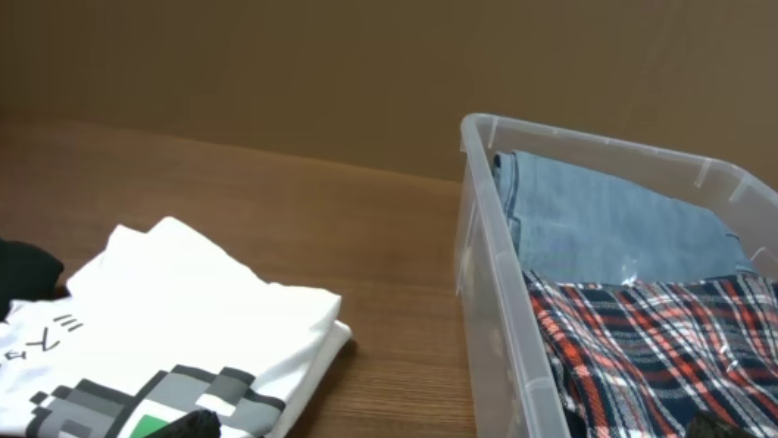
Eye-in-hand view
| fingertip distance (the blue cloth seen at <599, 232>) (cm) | 30.7 |
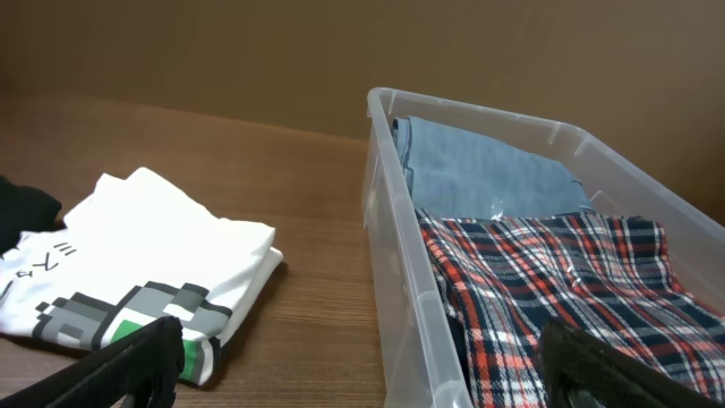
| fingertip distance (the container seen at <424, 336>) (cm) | 5.9 |
